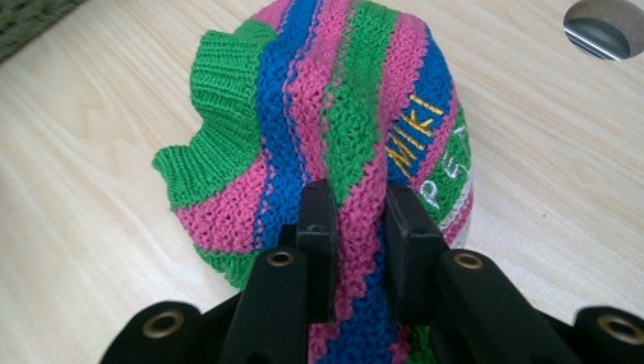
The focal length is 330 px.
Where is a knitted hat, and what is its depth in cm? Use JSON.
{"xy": [357, 143], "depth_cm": 9.0}
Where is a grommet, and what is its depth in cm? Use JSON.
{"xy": [603, 26], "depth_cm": 21.4}
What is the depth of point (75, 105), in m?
0.23
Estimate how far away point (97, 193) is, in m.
0.21
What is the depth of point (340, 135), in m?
0.09
